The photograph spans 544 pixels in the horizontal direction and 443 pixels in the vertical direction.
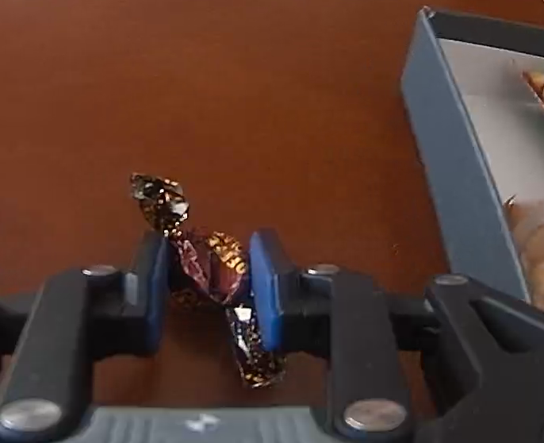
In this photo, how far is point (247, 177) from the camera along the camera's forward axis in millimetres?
219

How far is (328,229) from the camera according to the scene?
0.209 m

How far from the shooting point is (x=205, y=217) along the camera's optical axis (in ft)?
0.668

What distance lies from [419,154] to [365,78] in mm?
52

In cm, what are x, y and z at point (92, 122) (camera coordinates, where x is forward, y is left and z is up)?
(22.3, 7.1, 3.8)

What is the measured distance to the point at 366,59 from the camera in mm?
281

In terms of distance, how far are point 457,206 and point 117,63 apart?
157 millimetres

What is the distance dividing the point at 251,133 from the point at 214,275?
0.370 feet

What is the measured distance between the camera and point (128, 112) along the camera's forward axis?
0.230m

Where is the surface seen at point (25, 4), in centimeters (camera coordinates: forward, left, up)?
(26.7, 12.6, 10.8)

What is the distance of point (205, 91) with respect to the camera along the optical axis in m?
0.246

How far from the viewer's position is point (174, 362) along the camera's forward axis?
0.145m

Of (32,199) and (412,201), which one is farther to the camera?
(412,201)

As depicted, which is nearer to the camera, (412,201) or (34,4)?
(412,201)

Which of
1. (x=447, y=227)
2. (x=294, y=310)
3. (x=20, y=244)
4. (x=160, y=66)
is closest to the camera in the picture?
(x=294, y=310)

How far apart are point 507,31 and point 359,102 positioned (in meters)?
0.080

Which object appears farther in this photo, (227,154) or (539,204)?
(227,154)

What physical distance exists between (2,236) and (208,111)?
10.0 cm

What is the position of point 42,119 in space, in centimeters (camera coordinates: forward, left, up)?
(21.9, 9.1, 3.9)

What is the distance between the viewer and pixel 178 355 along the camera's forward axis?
0.473 ft

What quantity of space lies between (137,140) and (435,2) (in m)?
0.217

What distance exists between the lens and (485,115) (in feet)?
0.855

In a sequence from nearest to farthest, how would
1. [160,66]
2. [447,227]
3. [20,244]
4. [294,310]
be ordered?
[294,310]
[20,244]
[447,227]
[160,66]
